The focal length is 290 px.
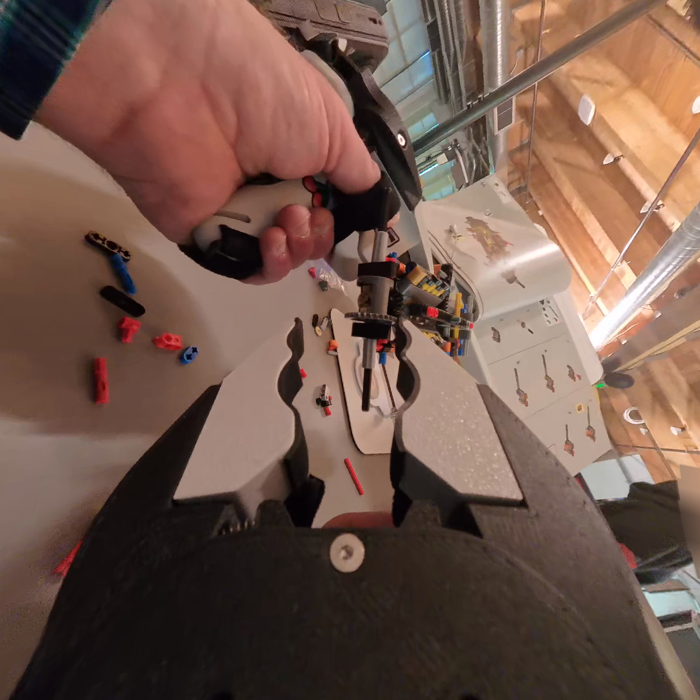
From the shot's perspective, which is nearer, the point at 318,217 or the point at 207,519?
the point at 207,519

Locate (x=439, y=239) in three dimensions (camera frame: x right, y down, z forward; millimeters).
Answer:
(122, -151, 402)

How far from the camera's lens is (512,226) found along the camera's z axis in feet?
1.483

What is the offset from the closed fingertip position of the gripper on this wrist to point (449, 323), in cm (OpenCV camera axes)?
(6.8, -0.3, 5.0)

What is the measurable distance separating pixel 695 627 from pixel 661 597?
419.7 cm

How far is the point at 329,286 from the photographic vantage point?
1.584ft

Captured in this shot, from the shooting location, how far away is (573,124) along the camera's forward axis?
422.5cm

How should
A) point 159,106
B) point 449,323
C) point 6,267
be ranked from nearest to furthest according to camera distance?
point 159,106 → point 6,267 → point 449,323

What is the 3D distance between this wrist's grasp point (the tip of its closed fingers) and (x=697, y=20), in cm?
160.2

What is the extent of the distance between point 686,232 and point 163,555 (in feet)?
11.534

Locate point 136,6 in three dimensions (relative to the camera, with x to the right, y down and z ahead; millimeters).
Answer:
(-58, -94, 80)

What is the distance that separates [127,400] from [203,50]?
0.159m

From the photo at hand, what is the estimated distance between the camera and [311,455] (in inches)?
11.43

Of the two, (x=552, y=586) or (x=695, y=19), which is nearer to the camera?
(x=552, y=586)

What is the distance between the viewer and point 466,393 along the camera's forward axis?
0.089 metres

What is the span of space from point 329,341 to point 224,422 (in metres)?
0.347

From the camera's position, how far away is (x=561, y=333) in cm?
45.0

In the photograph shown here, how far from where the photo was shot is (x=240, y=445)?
0.237ft

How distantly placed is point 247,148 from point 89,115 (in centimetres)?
4.9

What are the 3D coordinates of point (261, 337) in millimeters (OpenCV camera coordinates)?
(-86, -13, 287)

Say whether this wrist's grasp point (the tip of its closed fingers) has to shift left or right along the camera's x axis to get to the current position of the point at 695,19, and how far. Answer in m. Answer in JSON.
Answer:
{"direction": "right", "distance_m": 1.039}

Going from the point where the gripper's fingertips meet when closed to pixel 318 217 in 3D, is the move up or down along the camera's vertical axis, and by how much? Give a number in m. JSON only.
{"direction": "up", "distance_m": 0.056}

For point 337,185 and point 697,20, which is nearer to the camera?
point 337,185

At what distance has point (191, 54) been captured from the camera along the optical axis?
0.092 meters

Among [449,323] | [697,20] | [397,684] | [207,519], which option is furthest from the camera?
[697,20]

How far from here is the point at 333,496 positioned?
0.298 m

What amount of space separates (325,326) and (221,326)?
183 millimetres
